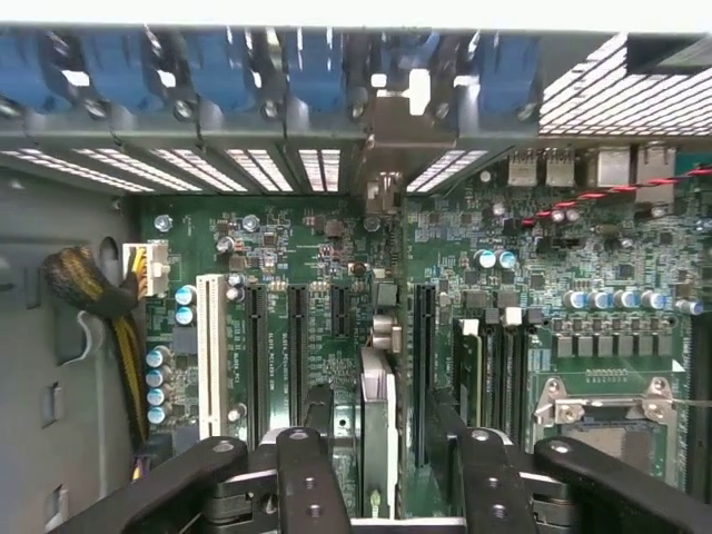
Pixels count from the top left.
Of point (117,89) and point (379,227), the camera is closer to point (117,89).
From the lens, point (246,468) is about 9.4 centimeters away.
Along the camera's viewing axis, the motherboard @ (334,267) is 21.3 centimeters out.
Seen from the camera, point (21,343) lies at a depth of 14.0 centimeters.
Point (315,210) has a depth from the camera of 21.2 centimeters.
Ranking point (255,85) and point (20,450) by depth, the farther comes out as point (20,450).
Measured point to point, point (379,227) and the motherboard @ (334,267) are 3.0 centimeters apart.
